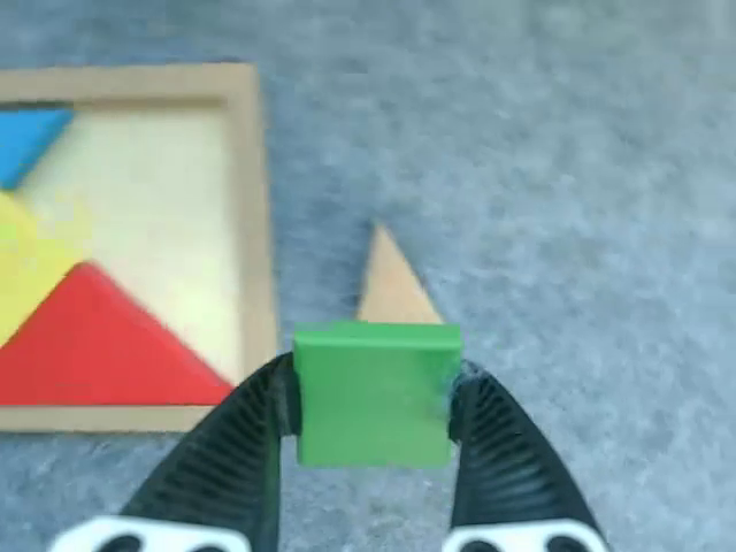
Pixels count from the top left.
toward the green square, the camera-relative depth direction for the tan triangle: closer
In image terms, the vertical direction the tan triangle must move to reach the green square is down.
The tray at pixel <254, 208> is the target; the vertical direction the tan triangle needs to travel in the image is up.
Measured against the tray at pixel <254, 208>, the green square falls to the right in the image.
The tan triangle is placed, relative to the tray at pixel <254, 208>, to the right in this shot.
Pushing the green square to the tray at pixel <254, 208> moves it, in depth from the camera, farther
